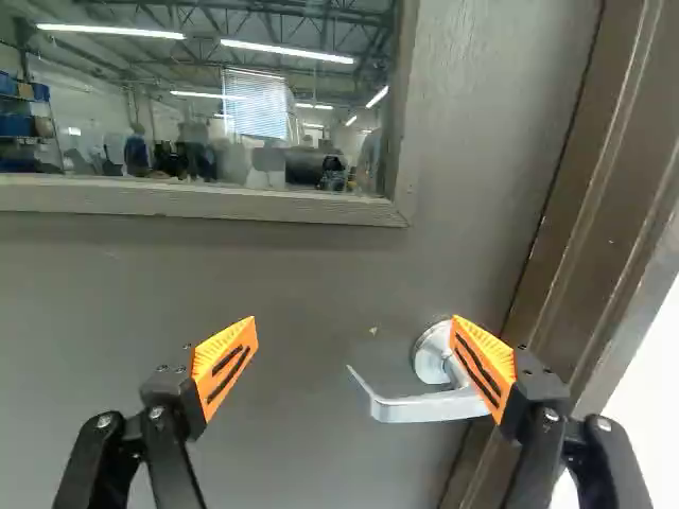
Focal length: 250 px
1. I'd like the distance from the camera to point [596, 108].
19.6 cm
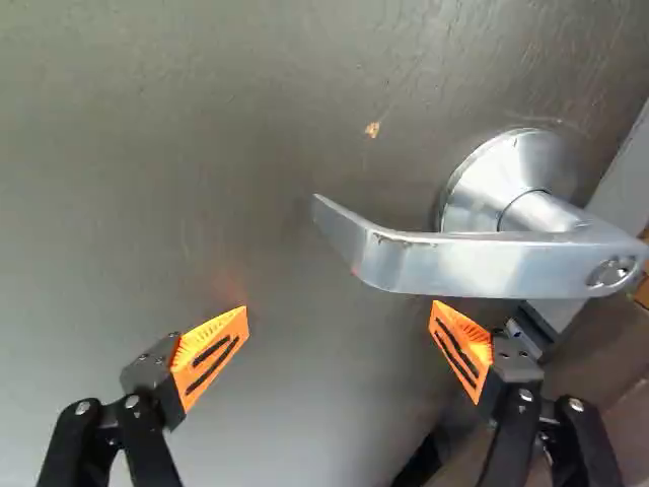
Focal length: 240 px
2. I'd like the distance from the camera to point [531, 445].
8.5 cm
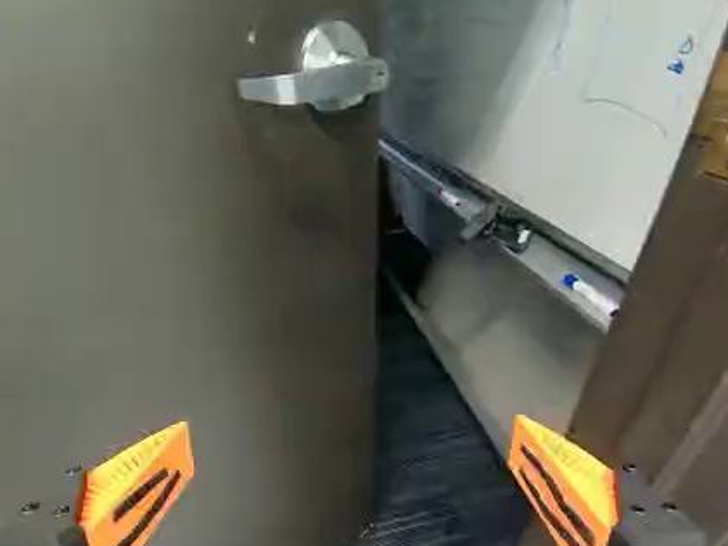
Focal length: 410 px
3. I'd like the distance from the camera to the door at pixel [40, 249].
33.7 cm
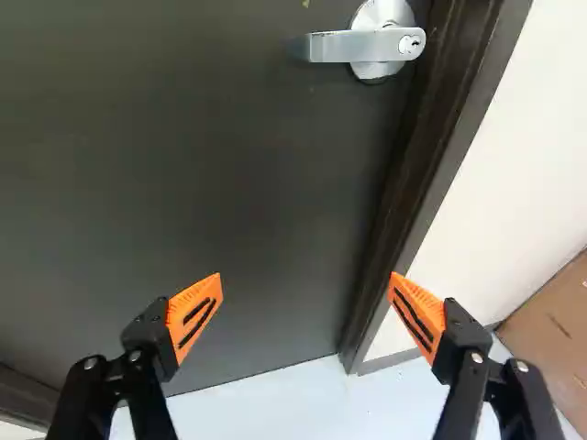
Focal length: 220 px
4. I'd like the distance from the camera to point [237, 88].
26.9 cm
